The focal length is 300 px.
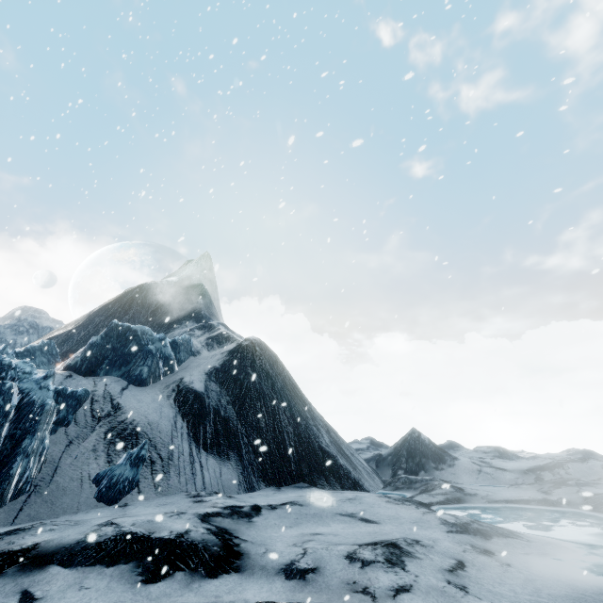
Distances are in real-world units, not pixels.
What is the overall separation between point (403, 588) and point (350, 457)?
1762 centimetres

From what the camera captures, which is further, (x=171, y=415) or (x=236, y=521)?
(x=171, y=415)

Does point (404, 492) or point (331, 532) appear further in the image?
point (404, 492)

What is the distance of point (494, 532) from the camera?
7.99m

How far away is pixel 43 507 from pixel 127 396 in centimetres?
702

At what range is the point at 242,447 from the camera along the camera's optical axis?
52.5ft

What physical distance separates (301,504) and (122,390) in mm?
11948

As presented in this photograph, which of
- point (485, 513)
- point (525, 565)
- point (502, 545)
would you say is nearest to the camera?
point (525, 565)

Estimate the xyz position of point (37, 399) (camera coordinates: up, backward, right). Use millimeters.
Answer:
(-3929, -12148, -10649)

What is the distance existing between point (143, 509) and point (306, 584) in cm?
737

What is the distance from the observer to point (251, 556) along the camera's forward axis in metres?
6.03

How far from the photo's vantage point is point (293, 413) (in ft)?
65.7

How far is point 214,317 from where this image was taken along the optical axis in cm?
3847

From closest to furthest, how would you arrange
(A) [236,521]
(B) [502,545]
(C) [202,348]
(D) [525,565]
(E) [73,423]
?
(D) [525,565] → (B) [502,545] → (A) [236,521] → (E) [73,423] → (C) [202,348]

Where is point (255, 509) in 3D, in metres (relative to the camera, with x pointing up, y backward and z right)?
(-6.75, -9.80, -1.48)

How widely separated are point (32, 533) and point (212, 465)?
8210 mm

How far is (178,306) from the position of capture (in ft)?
129

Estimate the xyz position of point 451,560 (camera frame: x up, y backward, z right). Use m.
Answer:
(-5.21, -6.07, 3.03)

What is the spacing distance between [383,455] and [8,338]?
7197 cm

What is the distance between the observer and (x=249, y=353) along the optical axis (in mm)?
22781

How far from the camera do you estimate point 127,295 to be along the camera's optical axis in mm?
39188

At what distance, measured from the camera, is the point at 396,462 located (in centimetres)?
2641

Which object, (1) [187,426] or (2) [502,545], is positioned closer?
(2) [502,545]
